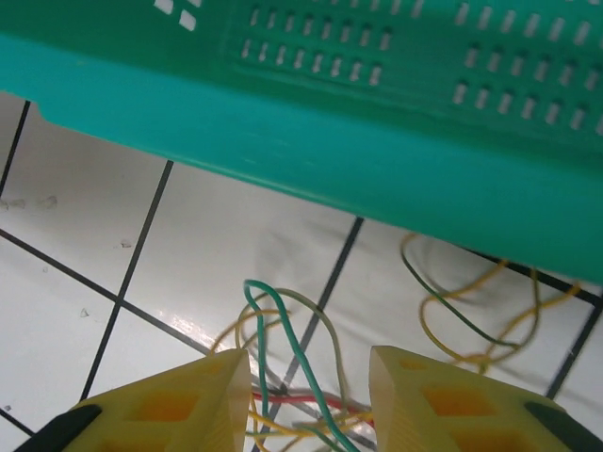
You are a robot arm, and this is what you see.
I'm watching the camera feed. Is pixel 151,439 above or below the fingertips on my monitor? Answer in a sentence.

Pixel 151,439 appears below the fingertips in the 2D image.

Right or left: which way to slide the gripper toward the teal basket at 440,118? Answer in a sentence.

To reach the teal basket at 440,118, the hand has to go right.

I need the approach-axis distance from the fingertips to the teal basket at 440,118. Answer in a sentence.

For the fingertips to be even with the teal basket at 440,118, the arm must advance 91 mm.

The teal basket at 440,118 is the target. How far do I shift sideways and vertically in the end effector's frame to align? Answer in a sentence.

The alignment correction needed for the teal basket at 440,118 in the gripper frame is 55 mm to the right and 45 mm up.

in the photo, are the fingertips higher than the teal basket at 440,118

No.

